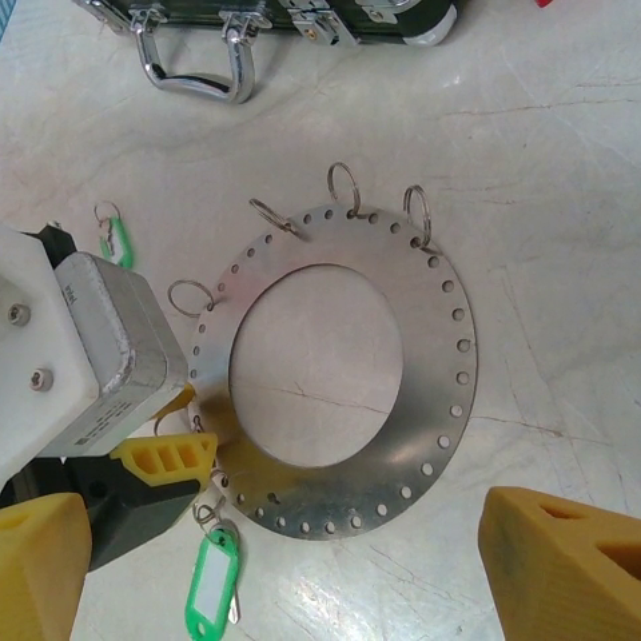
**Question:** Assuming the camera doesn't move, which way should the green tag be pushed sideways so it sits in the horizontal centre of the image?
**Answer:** right

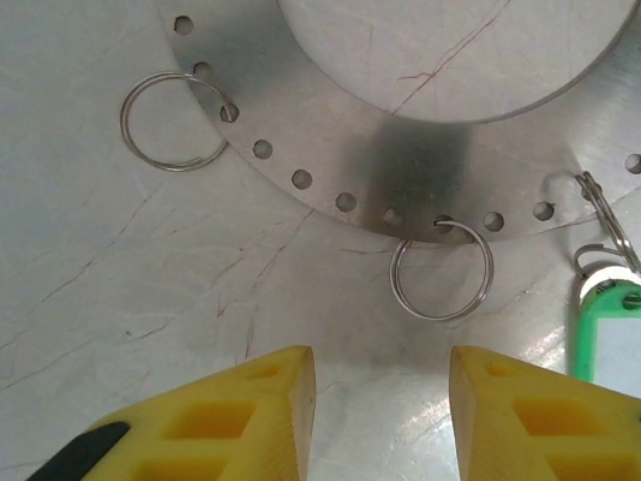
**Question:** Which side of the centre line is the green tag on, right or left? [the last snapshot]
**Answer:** right

